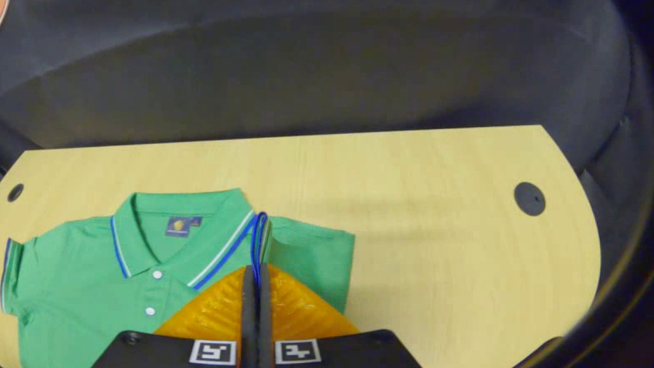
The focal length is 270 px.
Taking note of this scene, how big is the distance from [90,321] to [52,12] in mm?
451

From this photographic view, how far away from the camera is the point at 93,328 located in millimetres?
152

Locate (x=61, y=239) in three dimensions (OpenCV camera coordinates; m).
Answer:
(-0.343, 0.107, 0.217)

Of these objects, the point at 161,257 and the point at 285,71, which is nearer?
the point at 161,257

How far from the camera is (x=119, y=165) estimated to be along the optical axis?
0.33m

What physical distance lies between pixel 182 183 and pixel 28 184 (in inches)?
15.82

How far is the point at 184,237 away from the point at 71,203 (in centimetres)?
23.0

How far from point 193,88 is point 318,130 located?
0.18 m

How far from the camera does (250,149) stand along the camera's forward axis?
0.35m

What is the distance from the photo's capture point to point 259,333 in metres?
0.08

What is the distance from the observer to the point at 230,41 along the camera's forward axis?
235 mm

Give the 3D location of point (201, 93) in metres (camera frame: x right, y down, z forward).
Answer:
(-0.156, -0.130, 0.291)

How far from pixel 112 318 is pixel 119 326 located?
12 mm

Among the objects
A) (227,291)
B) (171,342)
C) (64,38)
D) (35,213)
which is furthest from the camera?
(35,213)

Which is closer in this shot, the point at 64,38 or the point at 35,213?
the point at 64,38

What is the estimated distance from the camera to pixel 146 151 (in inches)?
13.73

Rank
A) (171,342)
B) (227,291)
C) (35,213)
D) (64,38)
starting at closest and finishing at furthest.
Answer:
(171,342), (227,291), (64,38), (35,213)

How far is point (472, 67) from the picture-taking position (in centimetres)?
27.8

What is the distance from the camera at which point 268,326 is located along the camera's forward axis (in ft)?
0.28

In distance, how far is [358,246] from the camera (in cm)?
25.7

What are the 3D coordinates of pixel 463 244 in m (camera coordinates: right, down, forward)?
(0.149, 0.075, 0.251)

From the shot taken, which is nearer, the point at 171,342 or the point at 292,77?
the point at 171,342

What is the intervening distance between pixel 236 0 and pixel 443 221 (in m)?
0.34
